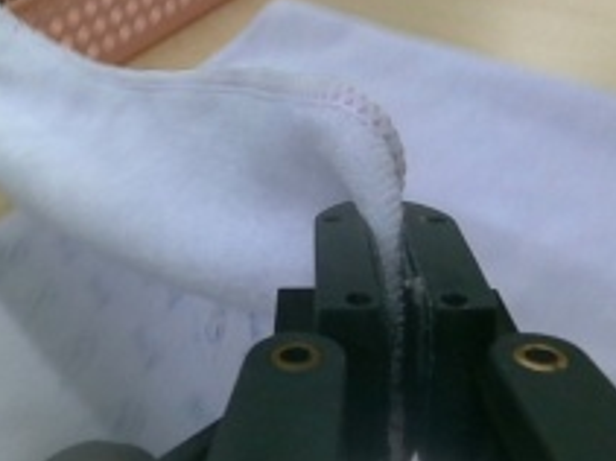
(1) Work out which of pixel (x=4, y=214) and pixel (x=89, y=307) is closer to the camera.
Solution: Pixel (x=89, y=307)
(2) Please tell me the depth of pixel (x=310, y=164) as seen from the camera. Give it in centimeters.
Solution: Approximately 12.9 cm
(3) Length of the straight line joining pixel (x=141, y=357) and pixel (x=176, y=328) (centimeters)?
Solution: Approximately 2.0 cm
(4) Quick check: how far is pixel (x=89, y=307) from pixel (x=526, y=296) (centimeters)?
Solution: Approximately 20.9 cm
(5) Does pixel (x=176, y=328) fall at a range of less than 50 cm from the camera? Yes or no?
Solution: Yes
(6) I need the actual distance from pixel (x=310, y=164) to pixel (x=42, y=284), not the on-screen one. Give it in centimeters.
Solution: Approximately 26.1 cm
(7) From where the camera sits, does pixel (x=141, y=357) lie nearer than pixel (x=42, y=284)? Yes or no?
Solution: Yes
